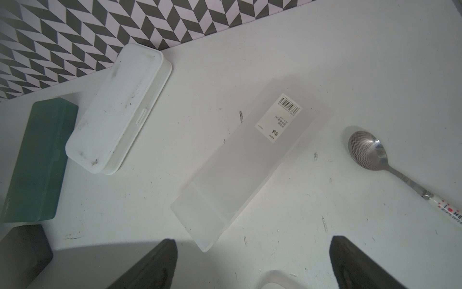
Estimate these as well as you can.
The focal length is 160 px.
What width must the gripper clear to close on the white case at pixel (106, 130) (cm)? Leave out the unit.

9.2

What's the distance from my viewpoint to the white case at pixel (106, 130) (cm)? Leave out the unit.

24.7

